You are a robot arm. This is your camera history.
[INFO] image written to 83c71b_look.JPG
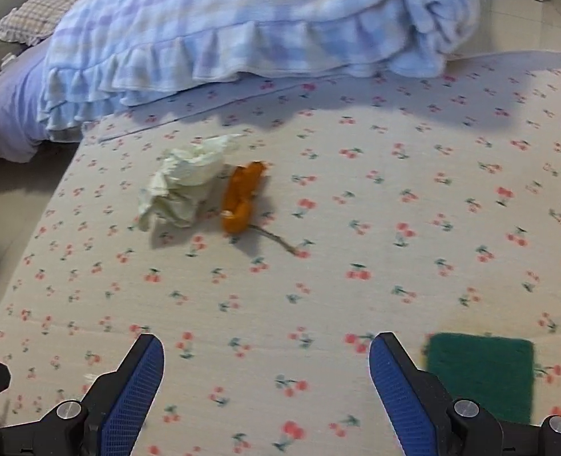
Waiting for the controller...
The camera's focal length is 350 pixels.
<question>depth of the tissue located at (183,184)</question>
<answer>24.9cm</answer>
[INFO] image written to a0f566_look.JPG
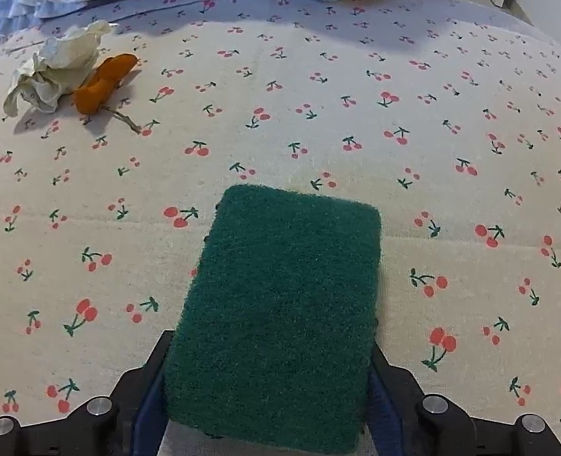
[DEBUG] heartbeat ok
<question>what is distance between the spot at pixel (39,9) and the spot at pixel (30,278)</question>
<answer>39.0cm</answer>
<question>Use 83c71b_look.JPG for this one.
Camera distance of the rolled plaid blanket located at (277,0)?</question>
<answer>27.7cm</answer>
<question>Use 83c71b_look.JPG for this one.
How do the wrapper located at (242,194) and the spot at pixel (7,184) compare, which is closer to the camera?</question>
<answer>the wrapper located at (242,194)</answer>
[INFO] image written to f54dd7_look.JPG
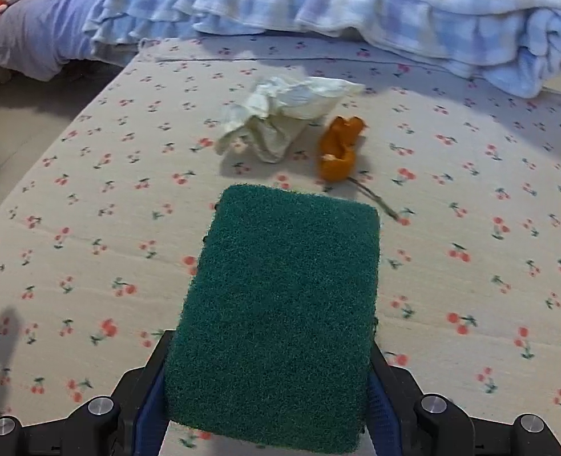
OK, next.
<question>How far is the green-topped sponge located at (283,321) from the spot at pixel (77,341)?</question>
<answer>14.2cm</answer>
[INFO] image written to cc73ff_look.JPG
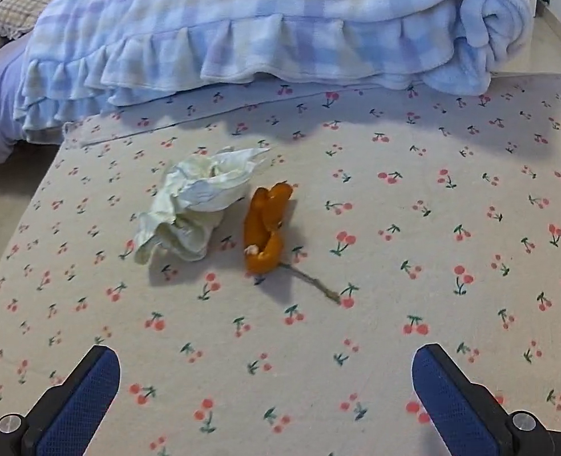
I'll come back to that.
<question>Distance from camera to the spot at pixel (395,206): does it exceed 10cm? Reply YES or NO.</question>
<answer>YES</answer>
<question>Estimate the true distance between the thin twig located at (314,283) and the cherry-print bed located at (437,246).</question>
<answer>7.9cm</answer>
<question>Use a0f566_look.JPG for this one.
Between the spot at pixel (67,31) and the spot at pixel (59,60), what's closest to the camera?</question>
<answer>the spot at pixel (59,60)</answer>
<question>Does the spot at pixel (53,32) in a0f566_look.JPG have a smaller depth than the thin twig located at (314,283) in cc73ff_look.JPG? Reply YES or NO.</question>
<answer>NO</answer>
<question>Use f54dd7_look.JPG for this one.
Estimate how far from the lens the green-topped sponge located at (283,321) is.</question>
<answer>9.8cm</answer>
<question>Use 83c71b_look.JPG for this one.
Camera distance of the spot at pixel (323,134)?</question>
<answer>30.6cm</answer>
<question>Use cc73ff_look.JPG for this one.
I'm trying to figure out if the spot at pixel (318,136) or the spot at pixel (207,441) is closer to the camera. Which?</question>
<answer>the spot at pixel (207,441)</answer>
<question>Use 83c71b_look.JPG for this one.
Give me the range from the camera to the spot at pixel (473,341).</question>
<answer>14.1cm</answer>
